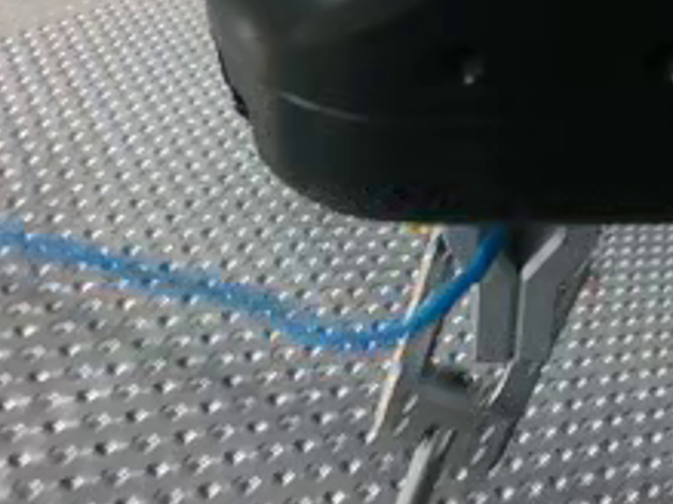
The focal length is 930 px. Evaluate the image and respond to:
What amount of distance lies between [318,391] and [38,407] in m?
0.109

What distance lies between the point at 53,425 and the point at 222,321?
0.096m

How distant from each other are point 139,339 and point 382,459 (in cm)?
11.4

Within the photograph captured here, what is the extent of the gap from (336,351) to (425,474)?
0.629ft

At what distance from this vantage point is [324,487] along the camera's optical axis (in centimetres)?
35.0

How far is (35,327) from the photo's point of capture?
1.290ft

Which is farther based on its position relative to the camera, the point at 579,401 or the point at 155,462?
the point at 579,401

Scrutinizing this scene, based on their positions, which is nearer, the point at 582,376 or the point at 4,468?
the point at 4,468

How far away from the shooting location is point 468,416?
220mm

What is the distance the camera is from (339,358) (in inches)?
16.53

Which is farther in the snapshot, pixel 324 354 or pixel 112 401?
pixel 324 354

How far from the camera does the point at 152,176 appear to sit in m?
0.521

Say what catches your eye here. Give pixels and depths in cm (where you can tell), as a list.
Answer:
- clip (440,401): 21.9 cm
- blue cable (133,271)

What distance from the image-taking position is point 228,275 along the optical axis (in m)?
0.458

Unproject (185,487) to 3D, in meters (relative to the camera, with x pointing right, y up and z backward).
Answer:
(-0.053, -0.083, -0.336)

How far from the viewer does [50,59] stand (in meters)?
0.618

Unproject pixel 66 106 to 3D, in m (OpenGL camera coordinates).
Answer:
(-0.155, 0.084, -0.567)

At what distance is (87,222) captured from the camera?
1.537 ft
